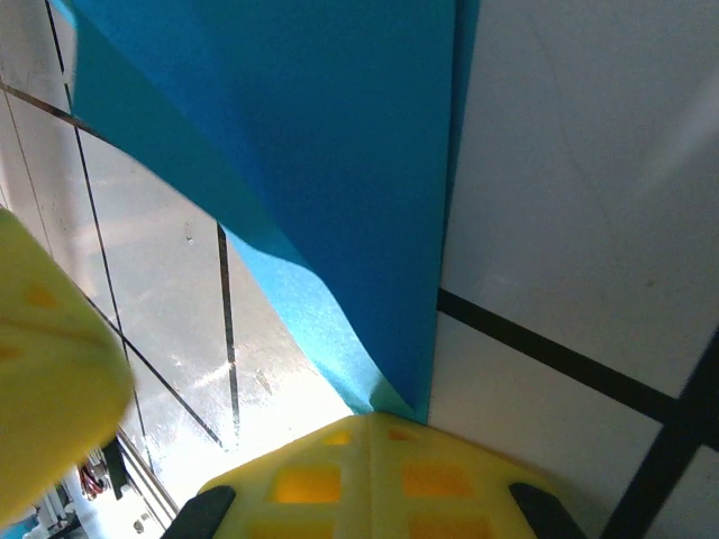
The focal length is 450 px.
What's the distance to the spot at pixel column 210, row 247 from the camera position? Use mm. A rough figure will do.
121mm
What's the distance from my viewpoint to the spot at pixel column 502, row 262? Use mm. A rough figure will do.
62mm
Tell me how far into the scene the spot at pixel column 403, row 183 sits, measured from the camera. Use mm. A rough figure will do.
61mm
